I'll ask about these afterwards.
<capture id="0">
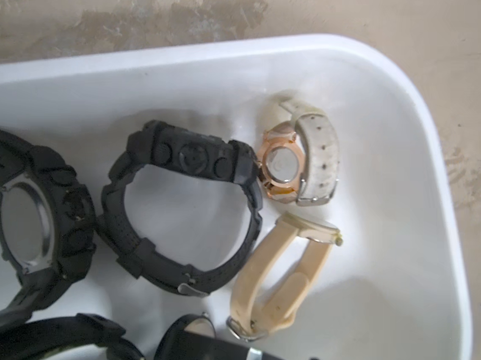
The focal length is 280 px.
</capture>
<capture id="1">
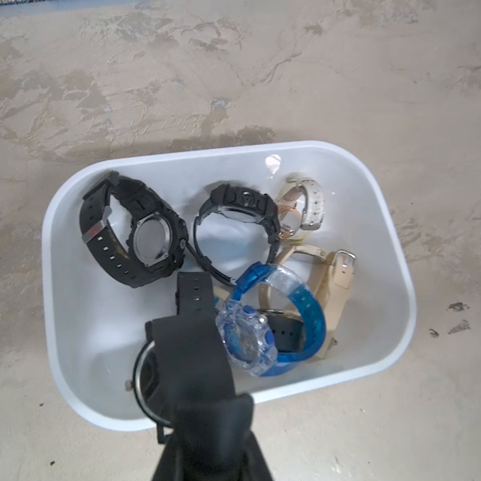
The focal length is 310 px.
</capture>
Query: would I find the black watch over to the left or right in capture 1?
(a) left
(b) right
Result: (a) left
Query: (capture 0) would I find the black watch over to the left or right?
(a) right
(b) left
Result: (b) left
